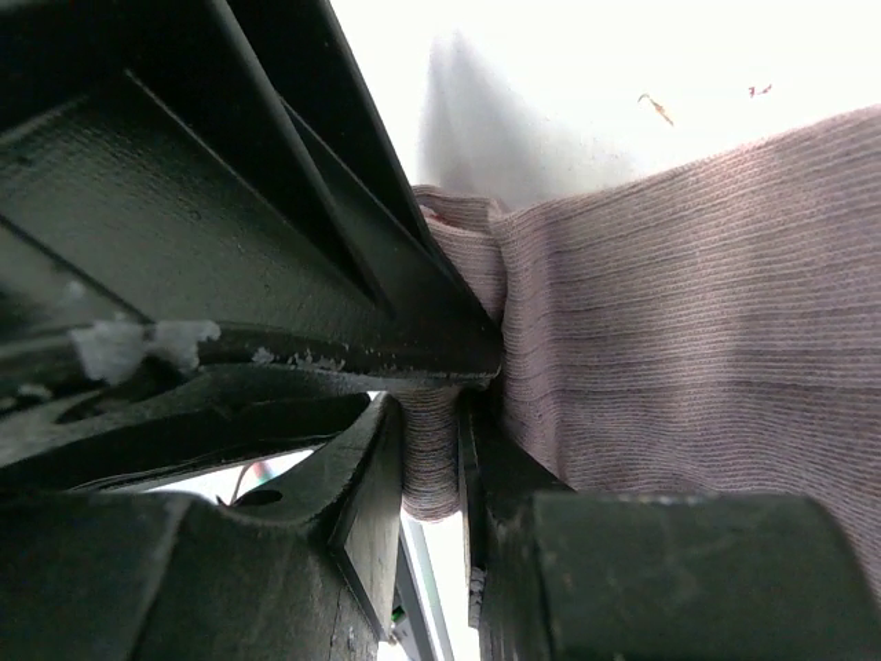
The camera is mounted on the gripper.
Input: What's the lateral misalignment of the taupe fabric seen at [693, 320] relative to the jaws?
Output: Around 1.8 in right.
